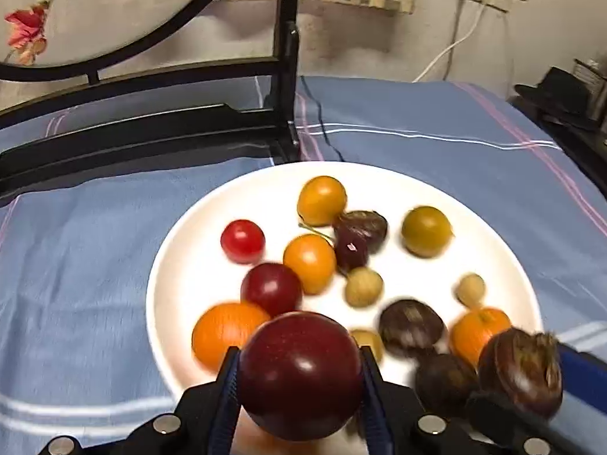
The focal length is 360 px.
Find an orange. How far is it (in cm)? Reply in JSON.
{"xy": [229, 323], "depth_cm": 16.8}
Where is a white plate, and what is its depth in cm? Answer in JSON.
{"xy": [193, 276], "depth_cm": 22.8}
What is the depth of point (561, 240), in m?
0.31
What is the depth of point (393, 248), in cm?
27.3
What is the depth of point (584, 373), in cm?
9.8
